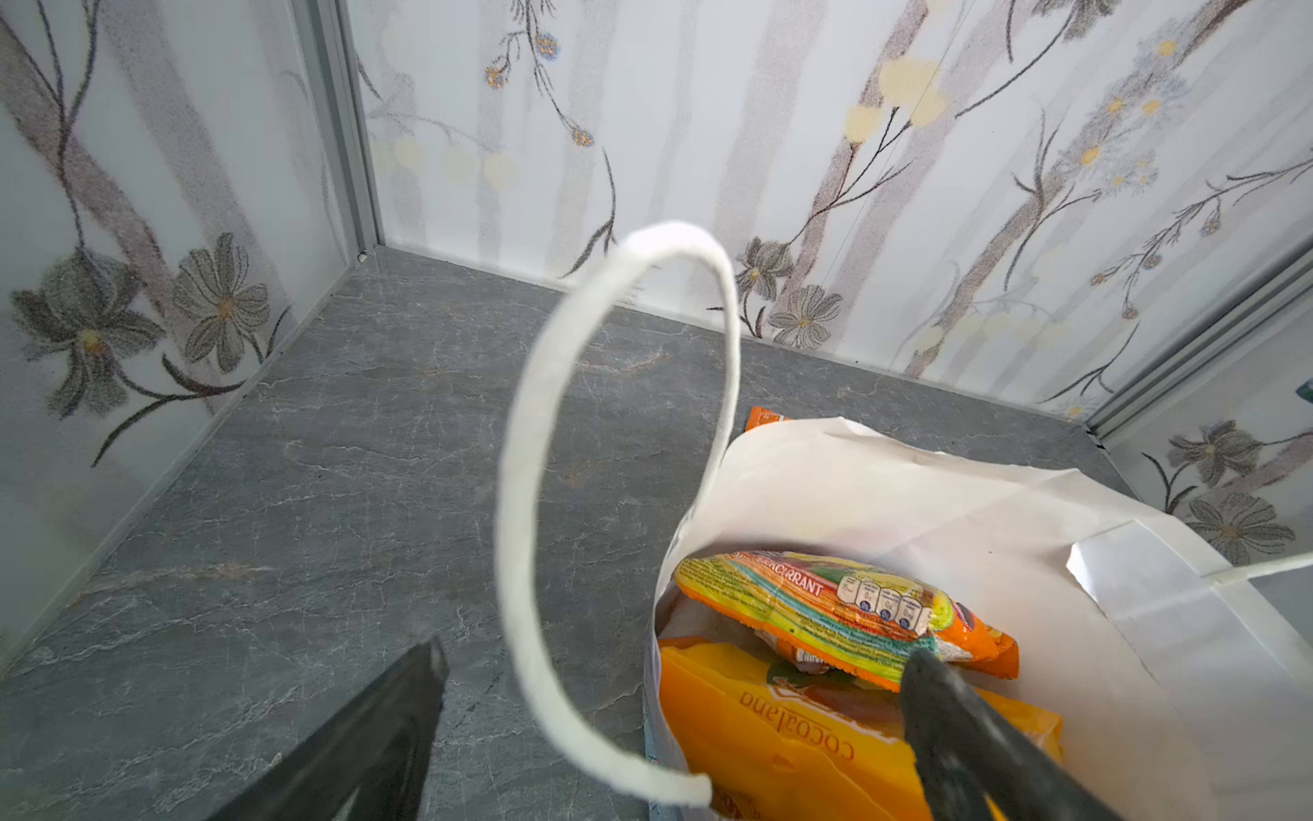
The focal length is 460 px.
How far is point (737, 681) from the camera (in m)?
0.177
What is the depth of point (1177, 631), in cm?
19.0
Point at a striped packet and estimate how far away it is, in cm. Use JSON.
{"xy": [818, 604], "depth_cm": 20.3}
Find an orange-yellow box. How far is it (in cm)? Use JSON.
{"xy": [781, 746], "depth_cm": 15.3}
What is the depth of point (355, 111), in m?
0.482
